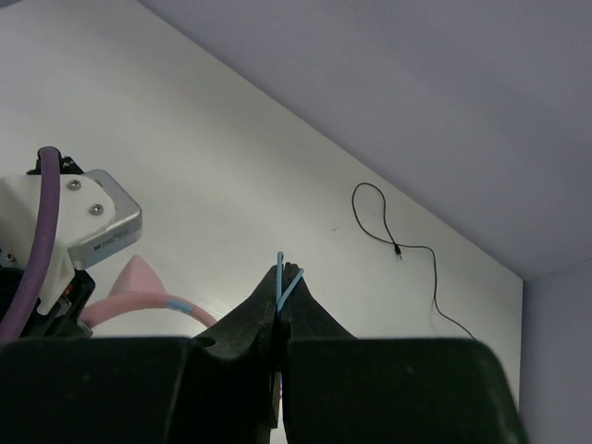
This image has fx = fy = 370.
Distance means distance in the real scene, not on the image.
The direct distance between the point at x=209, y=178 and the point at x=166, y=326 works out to 24 cm.
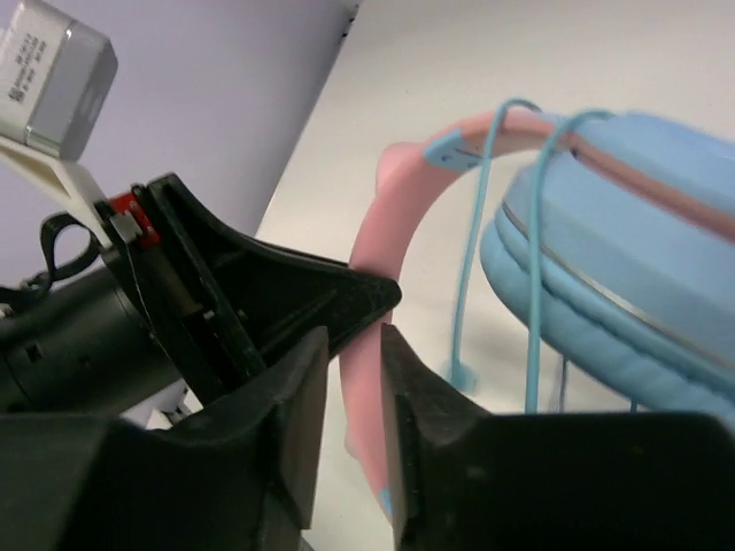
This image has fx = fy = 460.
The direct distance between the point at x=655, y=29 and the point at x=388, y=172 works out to 30 cm.
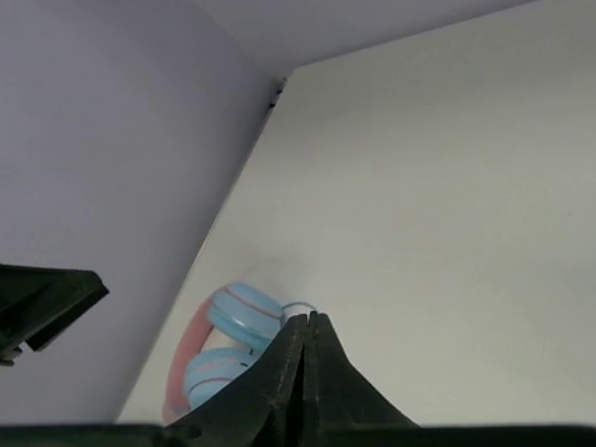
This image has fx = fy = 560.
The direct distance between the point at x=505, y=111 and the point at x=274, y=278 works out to 33 cm.
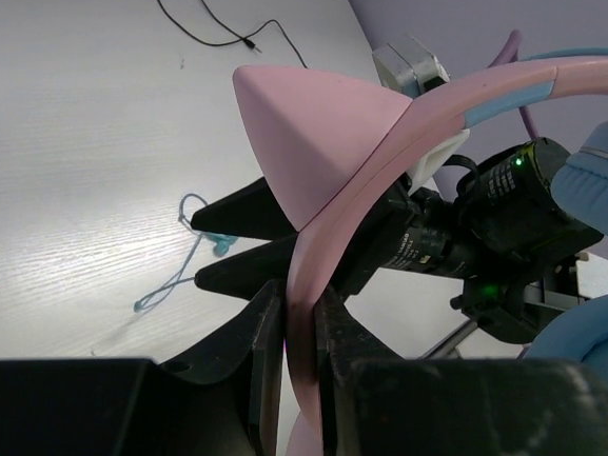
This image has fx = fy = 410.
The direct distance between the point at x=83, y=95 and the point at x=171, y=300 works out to 25 cm.
